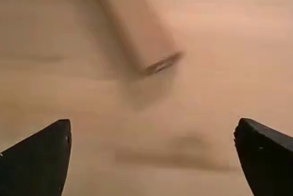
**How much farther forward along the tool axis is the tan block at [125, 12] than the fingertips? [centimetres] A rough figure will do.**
Looks like 7 cm.

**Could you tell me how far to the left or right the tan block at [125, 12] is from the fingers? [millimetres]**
About 13 mm left.

